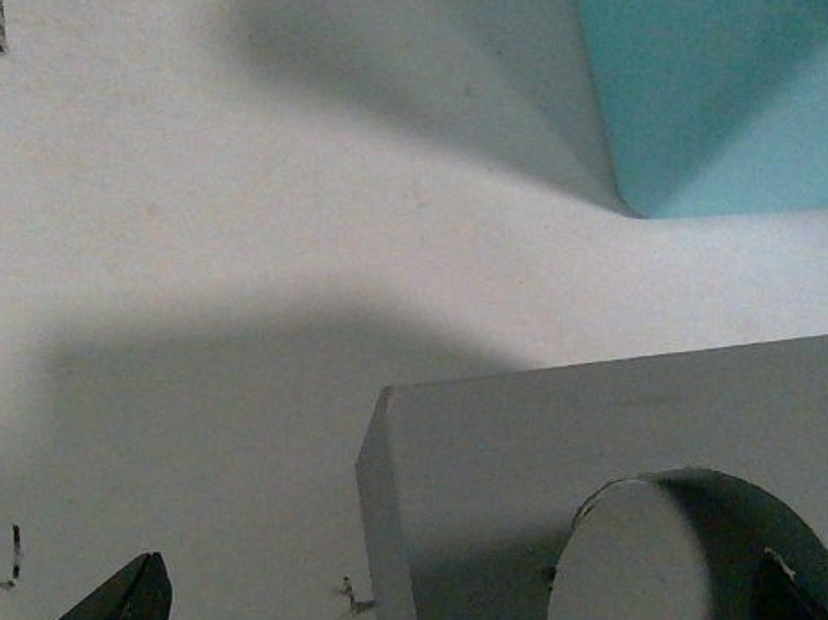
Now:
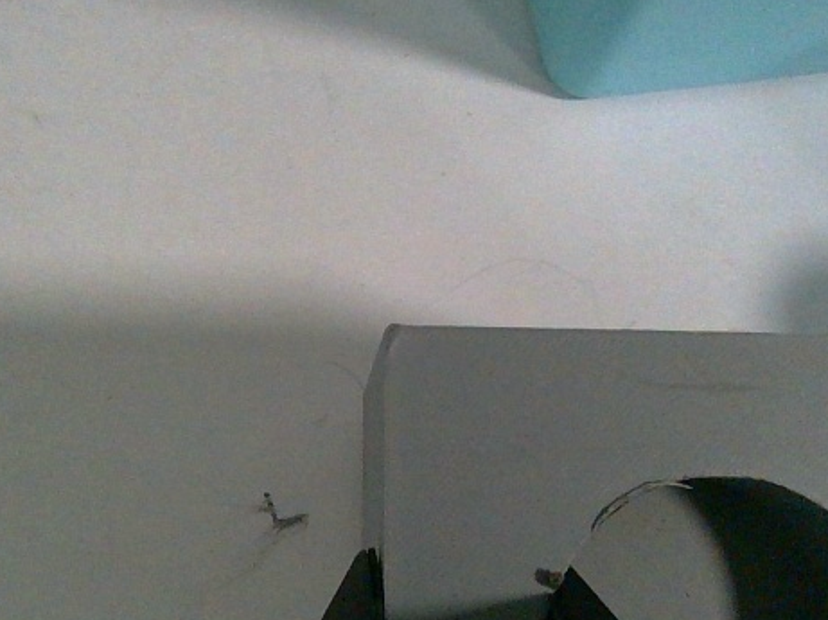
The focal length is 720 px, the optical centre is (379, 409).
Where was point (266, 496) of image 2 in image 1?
[345, 580]
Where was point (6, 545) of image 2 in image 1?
hidden
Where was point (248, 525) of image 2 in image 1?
[327, 603]
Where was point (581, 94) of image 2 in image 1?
[650, 214]
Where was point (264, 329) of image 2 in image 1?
[351, 417]
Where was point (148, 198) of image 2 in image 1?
[249, 288]
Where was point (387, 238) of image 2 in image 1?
[467, 337]
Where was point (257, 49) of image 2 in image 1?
[355, 157]
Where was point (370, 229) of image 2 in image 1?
[452, 328]
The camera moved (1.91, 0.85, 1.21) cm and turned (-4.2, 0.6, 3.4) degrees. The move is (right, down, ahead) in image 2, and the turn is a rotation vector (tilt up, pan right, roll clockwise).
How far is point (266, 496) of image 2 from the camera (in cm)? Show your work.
In image 1: (345, 580)
Lens distortion: small
Corrected for the turn = (345, 580) rotated by (4.2, -0.6, -3.4) degrees = (347, 527)
Disparity in x = 347 − 266 = 81 px
Pixels from centre = 347 − 379 = -32 px
Depth = (focal length × move right − pixels from centre × move ahead) / disparity = (720 × 1.91 − (-32) × 1.21) / 81 = (1375.2 − (-38.72)) / 81 = 1413.92 / 81 = 17.5 cm
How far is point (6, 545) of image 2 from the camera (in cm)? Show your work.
In image 1: hidden, so can't triangulate
Depth by eye ≈ 16.8 cm
